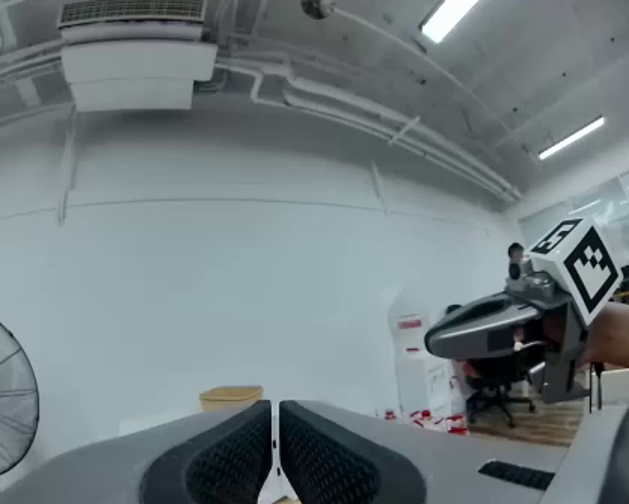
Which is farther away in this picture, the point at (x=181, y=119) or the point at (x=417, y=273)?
point at (x=417, y=273)
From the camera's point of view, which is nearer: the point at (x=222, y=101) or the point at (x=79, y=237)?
point at (x=79, y=237)
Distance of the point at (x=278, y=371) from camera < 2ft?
Nope.
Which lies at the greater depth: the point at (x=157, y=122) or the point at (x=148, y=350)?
point at (x=157, y=122)
